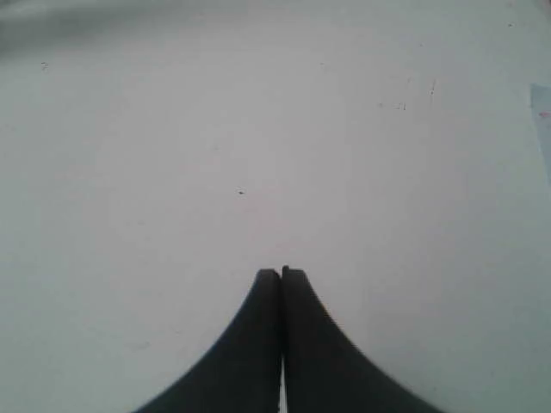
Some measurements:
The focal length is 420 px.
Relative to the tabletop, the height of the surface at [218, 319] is 0.0 cm.
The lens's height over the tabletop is 21.1 cm.
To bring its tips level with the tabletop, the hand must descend 10.1 cm.
